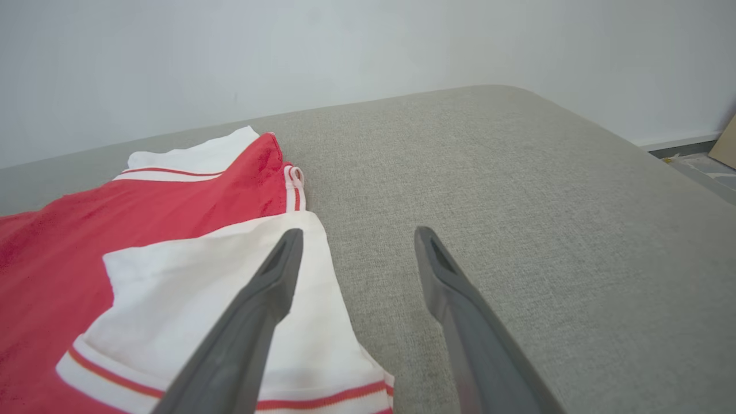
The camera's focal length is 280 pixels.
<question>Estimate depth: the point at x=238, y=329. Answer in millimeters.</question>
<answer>69 millimeters.</answer>
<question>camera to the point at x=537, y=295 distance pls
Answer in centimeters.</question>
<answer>The depth is 15.2 centimeters.</answer>
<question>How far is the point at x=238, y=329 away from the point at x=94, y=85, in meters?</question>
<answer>About 0.678 meters apart.</answer>
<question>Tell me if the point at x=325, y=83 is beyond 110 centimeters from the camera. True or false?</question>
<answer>False</answer>
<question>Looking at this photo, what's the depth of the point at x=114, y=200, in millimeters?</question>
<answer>It's roughly 227 millimeters from the lens.</answer>
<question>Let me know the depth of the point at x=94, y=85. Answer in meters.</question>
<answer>Somewhere near 0.480 meters.</answer>
